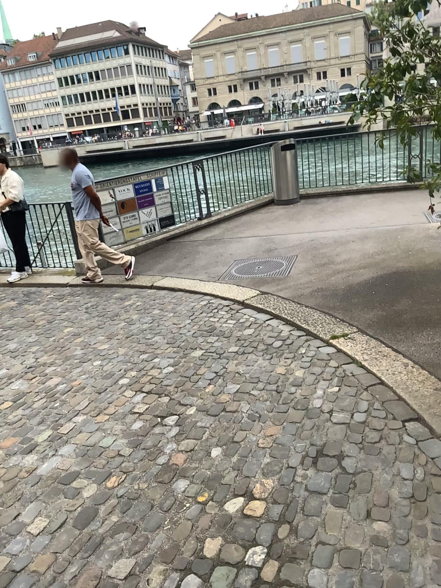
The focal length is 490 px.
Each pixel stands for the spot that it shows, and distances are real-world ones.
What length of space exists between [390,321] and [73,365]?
258 centimetres

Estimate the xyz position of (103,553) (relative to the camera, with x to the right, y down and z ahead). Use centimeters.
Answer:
(-48, 110, 202)

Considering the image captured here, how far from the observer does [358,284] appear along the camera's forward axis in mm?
4770

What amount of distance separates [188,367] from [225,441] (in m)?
1.05

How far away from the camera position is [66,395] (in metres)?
3.45

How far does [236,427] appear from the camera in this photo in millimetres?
2809

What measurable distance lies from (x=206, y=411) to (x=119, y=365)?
110 centimetres

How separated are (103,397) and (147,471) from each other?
37.8 inches

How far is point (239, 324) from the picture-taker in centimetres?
450

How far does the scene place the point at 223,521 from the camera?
2105 millimetres

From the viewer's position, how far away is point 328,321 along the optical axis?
418cm

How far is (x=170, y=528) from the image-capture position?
211 centimetres

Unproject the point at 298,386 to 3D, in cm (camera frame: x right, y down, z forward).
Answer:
(52, 64, 319)

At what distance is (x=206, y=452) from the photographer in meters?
2.60

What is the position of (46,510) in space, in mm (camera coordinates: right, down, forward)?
(-822, 1054, 2318)

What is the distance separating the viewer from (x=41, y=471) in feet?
8.59
